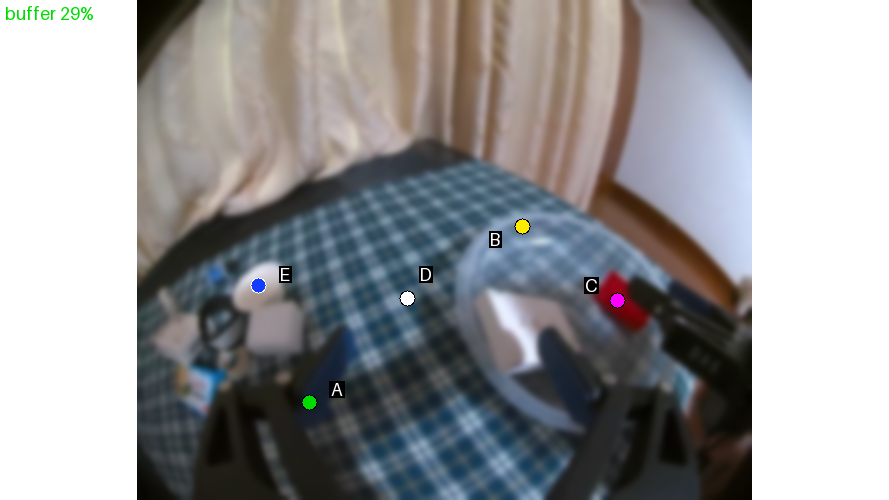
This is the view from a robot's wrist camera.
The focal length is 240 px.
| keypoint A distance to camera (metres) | 0.06 |
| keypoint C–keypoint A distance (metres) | 0.24 |
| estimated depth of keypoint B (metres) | 0.24 |
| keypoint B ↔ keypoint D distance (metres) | 0.14 |
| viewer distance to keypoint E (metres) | 0.18 |
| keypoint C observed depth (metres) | 0.18 |
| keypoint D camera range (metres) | 0.20 |
